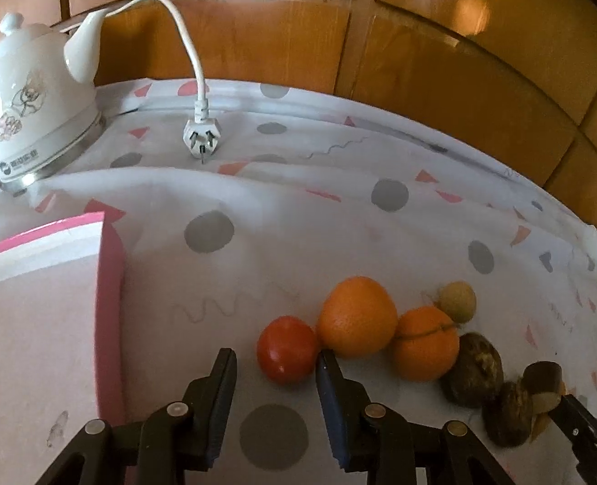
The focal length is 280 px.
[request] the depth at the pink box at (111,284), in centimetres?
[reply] 11.1
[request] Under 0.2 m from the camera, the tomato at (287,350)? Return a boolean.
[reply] true
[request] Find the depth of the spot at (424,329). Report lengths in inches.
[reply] 4.5
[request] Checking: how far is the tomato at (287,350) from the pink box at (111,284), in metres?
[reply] 0.089
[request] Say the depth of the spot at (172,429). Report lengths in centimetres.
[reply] 5.9
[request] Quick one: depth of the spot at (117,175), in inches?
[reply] 6.7
